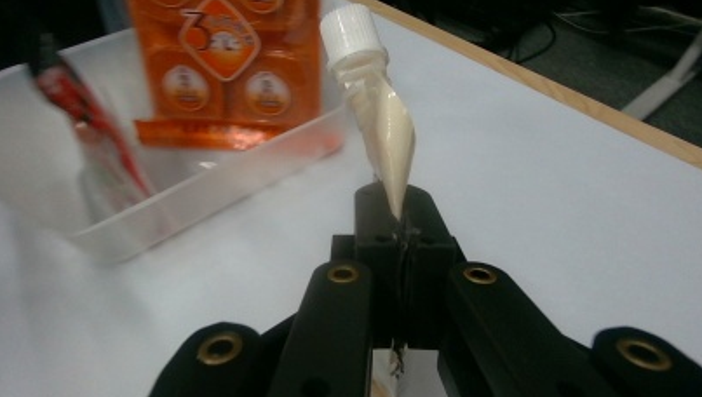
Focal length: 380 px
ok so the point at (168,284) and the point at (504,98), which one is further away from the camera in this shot The point at (504,98)
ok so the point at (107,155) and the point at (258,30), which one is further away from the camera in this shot The point at (258,30)
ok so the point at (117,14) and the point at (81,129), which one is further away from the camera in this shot The point at (117,14)
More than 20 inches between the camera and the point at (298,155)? No
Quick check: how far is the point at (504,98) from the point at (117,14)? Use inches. 13.5 inches
